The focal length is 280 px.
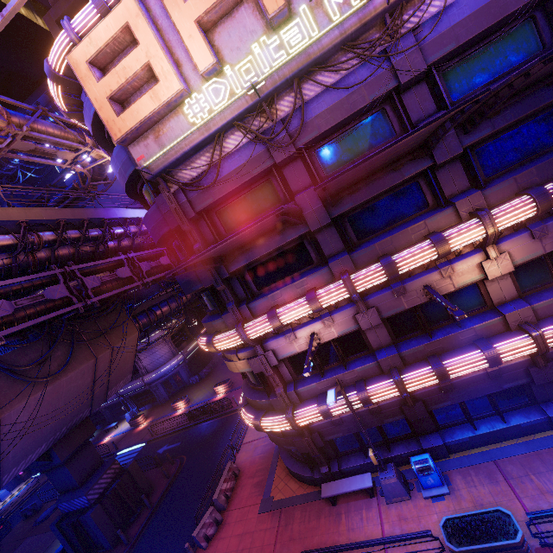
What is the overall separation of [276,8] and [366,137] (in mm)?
5061

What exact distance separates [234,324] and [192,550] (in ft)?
37.7

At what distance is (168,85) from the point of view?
9492 mm

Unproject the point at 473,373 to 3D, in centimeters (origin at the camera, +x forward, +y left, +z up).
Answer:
(1137, -812, -400)

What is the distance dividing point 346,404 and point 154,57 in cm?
1498

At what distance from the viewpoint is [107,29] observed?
948 cm

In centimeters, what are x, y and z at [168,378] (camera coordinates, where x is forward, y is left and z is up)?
(3847, 1497, -1425)

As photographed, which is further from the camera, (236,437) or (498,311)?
(236,437)

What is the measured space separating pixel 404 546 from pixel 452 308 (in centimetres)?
915

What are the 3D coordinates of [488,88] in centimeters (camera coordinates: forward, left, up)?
(579, -444, 393)

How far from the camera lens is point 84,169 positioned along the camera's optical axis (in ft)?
69.2

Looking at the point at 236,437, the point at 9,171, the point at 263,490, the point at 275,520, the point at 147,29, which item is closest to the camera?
the point at 147,29

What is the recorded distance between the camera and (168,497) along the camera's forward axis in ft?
64.1

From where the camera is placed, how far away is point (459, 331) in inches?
436

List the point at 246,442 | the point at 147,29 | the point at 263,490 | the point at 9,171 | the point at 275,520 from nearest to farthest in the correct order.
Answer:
the point at 147,29
the point at 275,520
the point at 263,490
the point at 246,442
the point at 9,171

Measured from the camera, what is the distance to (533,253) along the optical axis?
32.7 feet

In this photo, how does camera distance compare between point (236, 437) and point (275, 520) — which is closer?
point (275, 520)

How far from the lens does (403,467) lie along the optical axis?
508 inches

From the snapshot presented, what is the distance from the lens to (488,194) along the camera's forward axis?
32.2 ft

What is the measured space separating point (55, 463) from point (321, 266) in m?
20.9

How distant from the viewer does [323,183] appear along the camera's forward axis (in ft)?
22.5

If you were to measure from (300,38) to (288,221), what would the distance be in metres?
5.94

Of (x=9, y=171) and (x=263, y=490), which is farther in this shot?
(x=9, y=171)
